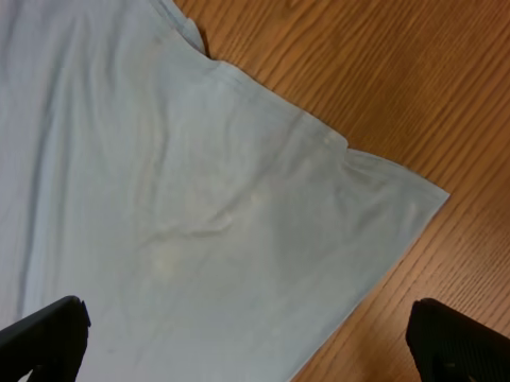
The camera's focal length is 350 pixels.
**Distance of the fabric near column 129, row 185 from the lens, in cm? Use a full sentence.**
The estimated depth of the fabric near column 129, row 185 from the camera is 34.1 centimetres.

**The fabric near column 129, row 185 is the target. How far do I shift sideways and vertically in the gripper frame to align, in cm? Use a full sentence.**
In the gripper's frame, pointing the fingers straight at the fabric near column 129, row 185 calls for a shift of 11.9 centimetres left and 6.7 centimetres down.

